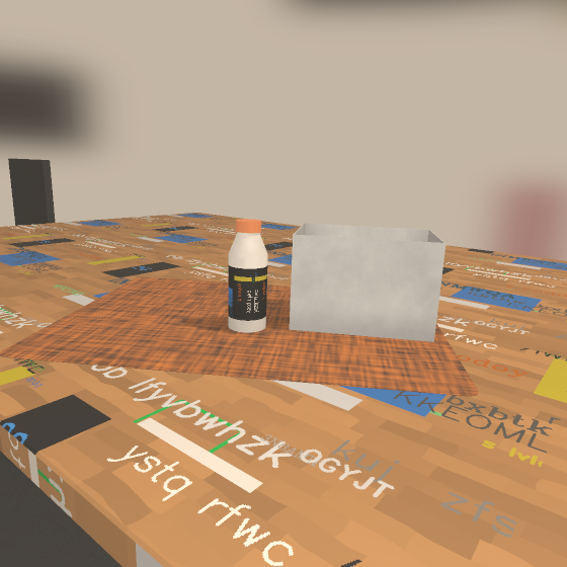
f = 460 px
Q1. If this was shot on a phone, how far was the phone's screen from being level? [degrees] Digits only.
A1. 76

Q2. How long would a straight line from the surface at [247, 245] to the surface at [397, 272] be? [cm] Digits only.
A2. 17.6

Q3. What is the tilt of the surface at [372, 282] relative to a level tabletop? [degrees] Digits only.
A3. 90

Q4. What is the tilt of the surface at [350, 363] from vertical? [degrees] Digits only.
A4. 90

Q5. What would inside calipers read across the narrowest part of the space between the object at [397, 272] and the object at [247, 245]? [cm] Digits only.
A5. 2.9

